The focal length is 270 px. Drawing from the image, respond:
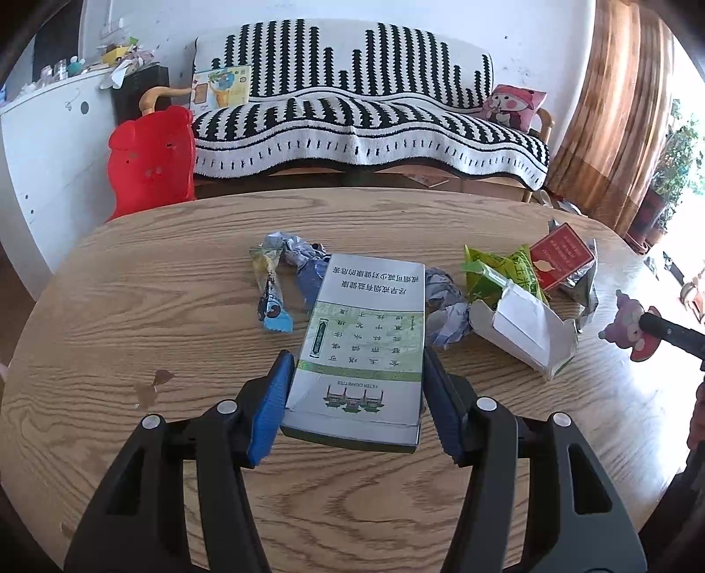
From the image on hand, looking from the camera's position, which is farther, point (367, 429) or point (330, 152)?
point (330, 152)

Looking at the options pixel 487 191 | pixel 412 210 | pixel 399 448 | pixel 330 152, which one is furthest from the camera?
pixel 487 191

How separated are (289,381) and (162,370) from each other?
5.47 inches

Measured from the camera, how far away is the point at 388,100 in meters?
1.06

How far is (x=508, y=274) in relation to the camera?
205 mm

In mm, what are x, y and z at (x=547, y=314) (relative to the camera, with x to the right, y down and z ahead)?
(147, 21, 167)

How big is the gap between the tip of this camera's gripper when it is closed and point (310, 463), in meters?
0.08

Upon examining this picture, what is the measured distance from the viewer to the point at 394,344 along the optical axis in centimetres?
12.0

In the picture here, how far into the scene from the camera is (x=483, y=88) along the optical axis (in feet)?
3.59

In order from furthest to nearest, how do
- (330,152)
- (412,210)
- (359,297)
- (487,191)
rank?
(487,191)
(330,152)
(412,210)
(359,297)

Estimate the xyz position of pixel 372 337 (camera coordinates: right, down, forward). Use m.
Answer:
(0.009, 0.023, 0.122)

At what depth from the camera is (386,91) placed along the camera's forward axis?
104.9 centimetres

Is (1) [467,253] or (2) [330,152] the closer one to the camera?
(1) [467,253]

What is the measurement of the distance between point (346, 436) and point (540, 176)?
1.31 meters

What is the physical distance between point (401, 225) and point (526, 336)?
201 millimetres

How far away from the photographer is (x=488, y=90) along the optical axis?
1.10 meters

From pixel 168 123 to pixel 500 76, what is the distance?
1788 mm

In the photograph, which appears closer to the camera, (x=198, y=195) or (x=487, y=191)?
(x=198, y=195)

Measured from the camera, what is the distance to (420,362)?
113 mm

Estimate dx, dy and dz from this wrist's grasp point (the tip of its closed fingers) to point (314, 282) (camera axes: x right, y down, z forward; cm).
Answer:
(-3.2, -3.9, 8.9)

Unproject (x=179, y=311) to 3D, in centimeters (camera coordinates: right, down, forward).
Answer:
(-15.6, 2.2, 20.7)

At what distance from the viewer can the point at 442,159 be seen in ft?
2.72

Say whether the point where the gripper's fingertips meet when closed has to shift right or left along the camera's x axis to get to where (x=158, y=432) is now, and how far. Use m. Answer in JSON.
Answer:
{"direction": "left", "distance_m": 0.058}

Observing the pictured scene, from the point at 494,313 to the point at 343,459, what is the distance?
0.428 ft

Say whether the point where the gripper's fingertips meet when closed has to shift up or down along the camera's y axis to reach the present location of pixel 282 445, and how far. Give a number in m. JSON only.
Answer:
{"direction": "down", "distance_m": 0.064}

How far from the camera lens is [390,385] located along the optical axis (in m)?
0.11

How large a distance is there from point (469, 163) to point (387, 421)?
3.251 feet
